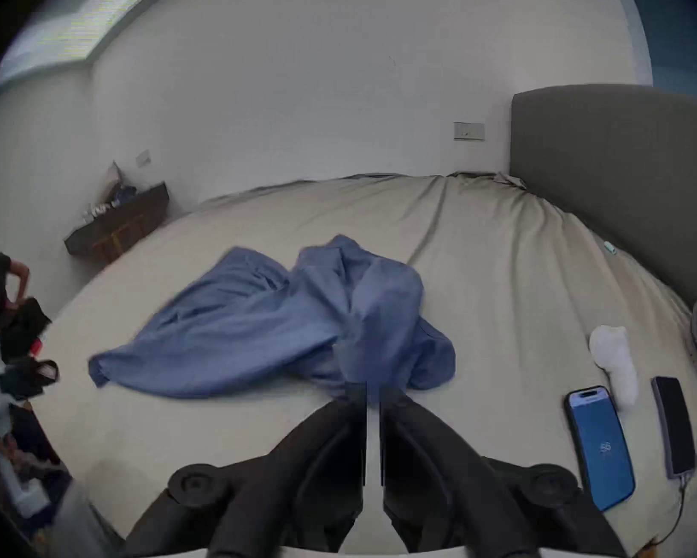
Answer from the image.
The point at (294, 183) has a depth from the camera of 134.2cm.
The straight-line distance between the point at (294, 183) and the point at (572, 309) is 140.2cm.
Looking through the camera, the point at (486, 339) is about 27.3cm away.
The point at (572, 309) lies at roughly 27.7cm from the camera.
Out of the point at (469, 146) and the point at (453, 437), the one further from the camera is the point at (469, 146).
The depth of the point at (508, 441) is 16.4cm.
